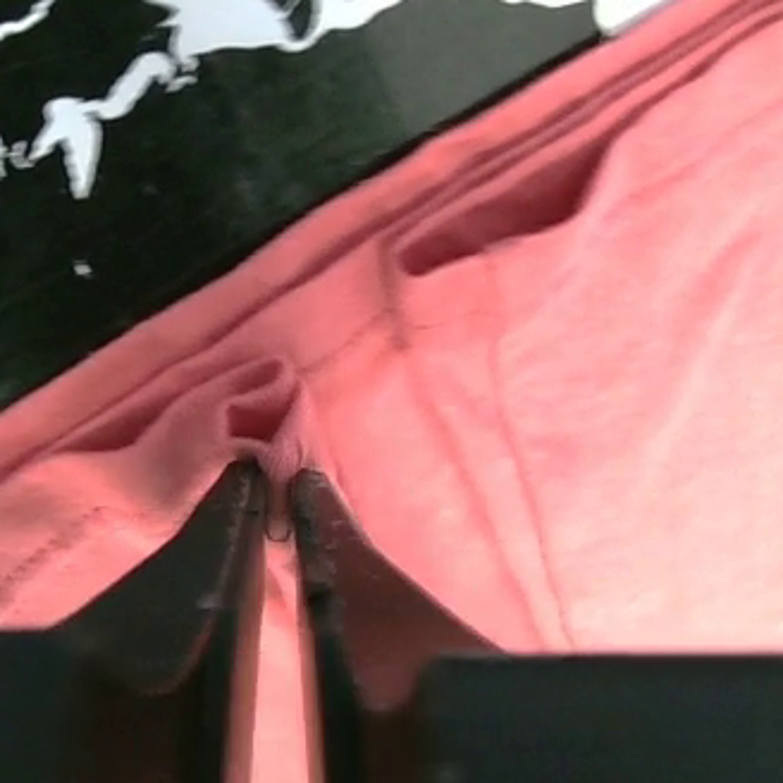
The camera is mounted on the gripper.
The cloth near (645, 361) sits 3.3 inches from the gripper's fingertips.
